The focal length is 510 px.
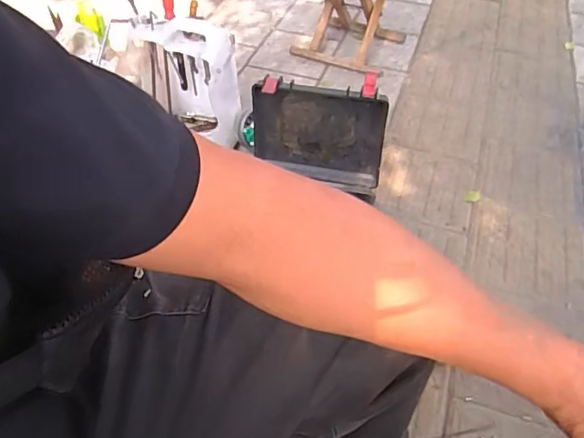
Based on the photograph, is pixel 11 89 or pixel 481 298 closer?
pixel 11 89

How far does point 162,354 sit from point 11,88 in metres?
0.297

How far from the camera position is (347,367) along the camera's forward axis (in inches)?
17.88

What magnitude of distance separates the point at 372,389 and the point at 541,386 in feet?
0.633

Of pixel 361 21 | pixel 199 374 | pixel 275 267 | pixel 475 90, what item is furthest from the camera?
pixel 361 21

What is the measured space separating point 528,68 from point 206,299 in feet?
4.890

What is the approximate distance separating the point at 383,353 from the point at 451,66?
134.5 centimetres

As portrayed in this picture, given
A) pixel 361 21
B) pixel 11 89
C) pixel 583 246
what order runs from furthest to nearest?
pixel 361 21
pixel 583 246
pixel 11 89

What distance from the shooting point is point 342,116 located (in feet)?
3.392

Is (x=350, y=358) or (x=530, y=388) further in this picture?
(x=350, y=358)

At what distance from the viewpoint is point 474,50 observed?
1.636 meters

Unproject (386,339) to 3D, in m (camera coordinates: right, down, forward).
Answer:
(0.061, 0.077, 0.333)

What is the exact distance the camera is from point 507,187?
4.035 feet

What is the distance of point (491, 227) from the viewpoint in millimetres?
1122

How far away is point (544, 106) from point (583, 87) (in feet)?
0.580

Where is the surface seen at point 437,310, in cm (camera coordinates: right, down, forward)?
(9.0, 5.6, 31.6)

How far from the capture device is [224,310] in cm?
45.5

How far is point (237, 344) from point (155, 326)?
0.075 metres

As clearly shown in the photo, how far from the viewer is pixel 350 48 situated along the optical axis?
1677mm

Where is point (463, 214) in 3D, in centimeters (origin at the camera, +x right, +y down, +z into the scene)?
(39.6, -1.0, 115.9)

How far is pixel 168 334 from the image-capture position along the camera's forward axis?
0.455 metres

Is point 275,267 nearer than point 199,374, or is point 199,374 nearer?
point 275,267

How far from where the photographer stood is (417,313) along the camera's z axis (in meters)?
0.316
